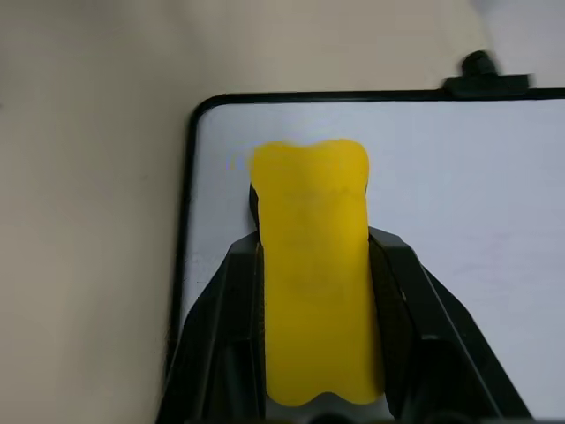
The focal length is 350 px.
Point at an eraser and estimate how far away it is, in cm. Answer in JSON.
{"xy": [313, 266], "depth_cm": 8.3}
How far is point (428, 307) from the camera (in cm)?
6.4
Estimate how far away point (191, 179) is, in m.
0.115
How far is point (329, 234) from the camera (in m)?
0.086
